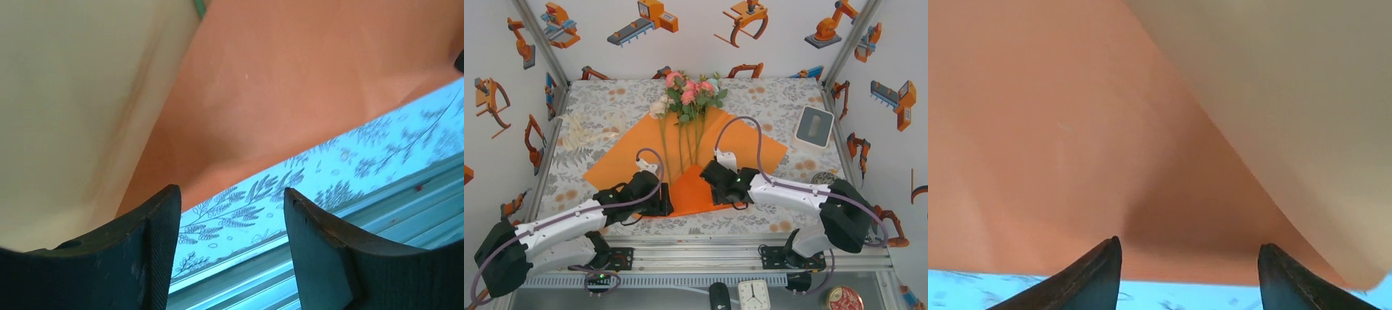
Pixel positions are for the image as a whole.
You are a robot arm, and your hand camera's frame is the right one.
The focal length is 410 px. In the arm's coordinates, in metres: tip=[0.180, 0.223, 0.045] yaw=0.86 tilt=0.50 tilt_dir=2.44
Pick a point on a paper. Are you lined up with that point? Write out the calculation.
Paper: pixel (1014, 137)
Spot straight below the gripper: (1190, 209)
Error right in the image ≈ -0.074 m
Error up in the image ≈ 0.034 m
Image right, in the arm's axes = (cos(yaw), sin(yaw)) = (cos(0.86), sin(0.86)) = (0.652, 0.758)
Image up, in the arm's axes = (-sin(yaw), cos(yaw)) = (-0.758, 0.652)
Move = error right × image right + error up × image up = -0.074 × (0.652, 0.758) + 0.034 × (-0.758, 0.652) = (-0.074, -0.034) m
Goal = tip + move = (0.180, 0.223) + (-0.074, -0.034) = (0.106, 0.189) m
Length of the move = √((-0.074)² + (-0.034)²) = 0.081 m
Lined up (within 0.02 m)? 0.081 ≥ 0.02, so no
